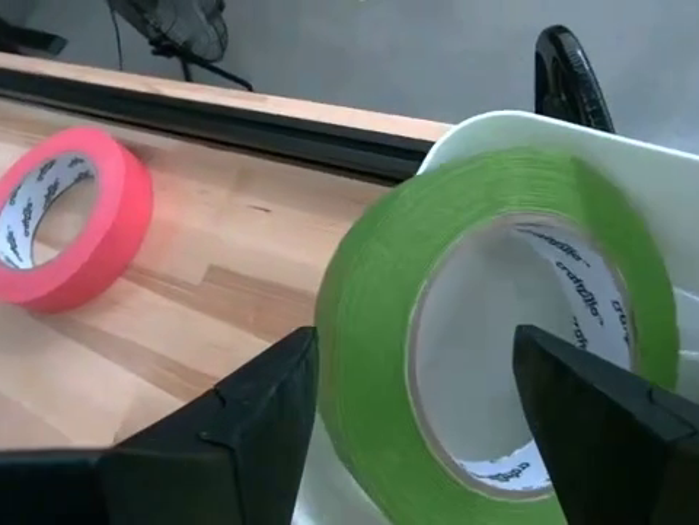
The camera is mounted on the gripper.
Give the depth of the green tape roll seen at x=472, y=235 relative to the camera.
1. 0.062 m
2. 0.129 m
2
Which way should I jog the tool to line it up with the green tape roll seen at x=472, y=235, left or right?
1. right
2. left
1
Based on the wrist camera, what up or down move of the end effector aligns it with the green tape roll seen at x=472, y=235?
0.017 m up.
